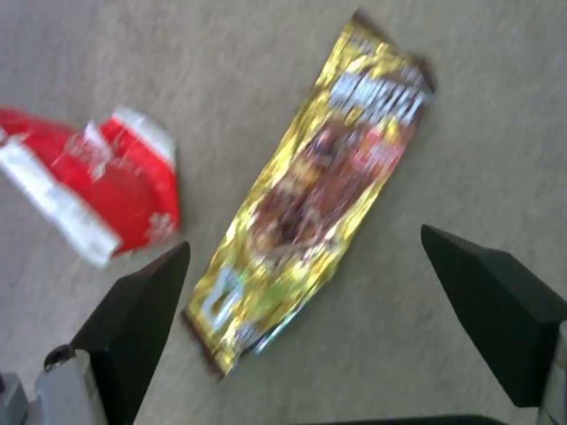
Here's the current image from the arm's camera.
Before I do anything, I need to know how wide the gold wrapper is. Give it in centimetres. Answer: 7.1 cm.
Could you estimate how far the gold wrapper is from the camera (centimetres)? Answer: 18.4 cm.
